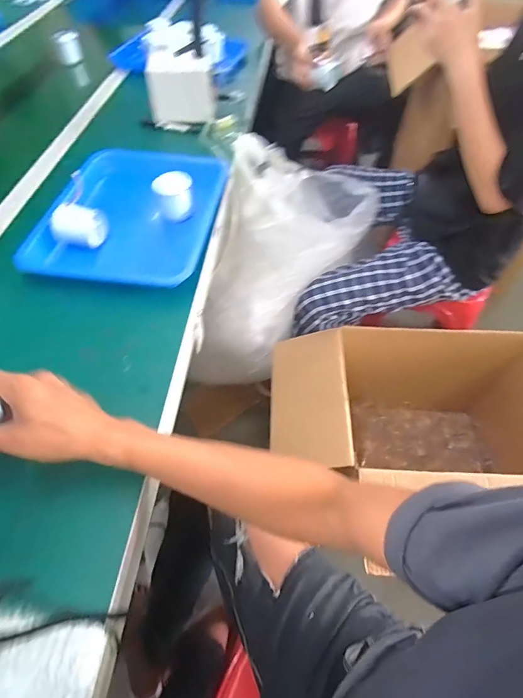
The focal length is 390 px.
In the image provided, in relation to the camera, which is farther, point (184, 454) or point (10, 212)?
point (10, 212)

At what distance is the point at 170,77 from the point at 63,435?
0.761 metres

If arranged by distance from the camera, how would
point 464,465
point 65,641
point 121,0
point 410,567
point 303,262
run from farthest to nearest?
1. point 121,0
2. point 464,465
3. point 303,262
4. point 65,641
5. point 410,567

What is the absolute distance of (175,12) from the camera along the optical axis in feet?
3.660

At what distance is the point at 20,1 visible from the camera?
1.363m

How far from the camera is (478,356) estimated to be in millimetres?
1016

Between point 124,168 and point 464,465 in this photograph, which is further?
point 464,465

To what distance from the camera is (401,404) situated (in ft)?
3.981

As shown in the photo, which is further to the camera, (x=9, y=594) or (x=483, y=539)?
(x=9, y=594)

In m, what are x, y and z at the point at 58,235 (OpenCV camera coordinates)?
(-0.306, -0.171, 0.583)

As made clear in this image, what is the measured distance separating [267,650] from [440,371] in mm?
858

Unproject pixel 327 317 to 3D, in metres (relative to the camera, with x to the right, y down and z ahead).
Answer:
(0.157, -0.074, 0.912)

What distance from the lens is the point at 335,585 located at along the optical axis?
0.521 m

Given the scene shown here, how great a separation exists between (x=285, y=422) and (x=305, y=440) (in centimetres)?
6.3

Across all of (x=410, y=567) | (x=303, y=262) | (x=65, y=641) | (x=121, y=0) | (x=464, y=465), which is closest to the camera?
(x=410, y=567)

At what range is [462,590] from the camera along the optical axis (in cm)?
23.4

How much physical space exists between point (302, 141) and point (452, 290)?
1200mm

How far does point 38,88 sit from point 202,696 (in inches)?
88.53

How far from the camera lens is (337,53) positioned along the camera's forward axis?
1.339 m

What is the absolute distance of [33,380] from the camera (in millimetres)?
362

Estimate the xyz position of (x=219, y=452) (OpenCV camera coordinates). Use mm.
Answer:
(-42, 103, 383)

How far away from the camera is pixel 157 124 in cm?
83.8

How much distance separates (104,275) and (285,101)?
4.715 feet
